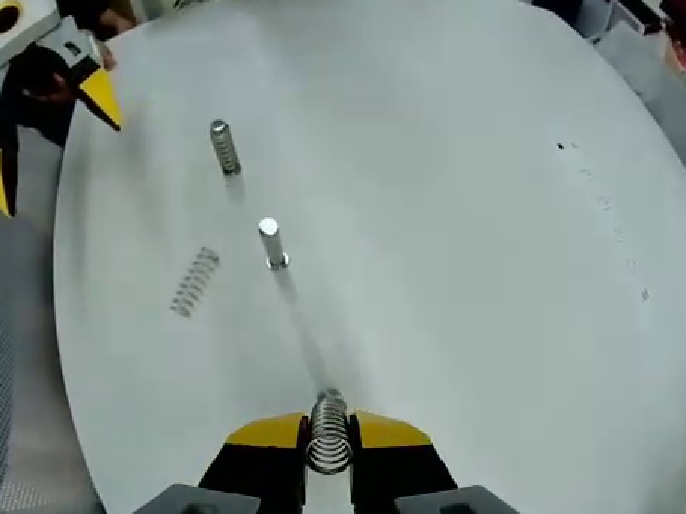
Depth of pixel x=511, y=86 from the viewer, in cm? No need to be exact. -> 36
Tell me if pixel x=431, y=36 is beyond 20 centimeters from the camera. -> Yes.
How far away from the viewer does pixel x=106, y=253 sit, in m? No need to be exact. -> 0.22
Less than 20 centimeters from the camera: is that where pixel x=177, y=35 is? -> No.
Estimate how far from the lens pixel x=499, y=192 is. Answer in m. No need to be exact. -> 0.28
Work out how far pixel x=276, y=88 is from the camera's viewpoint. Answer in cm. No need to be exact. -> 30
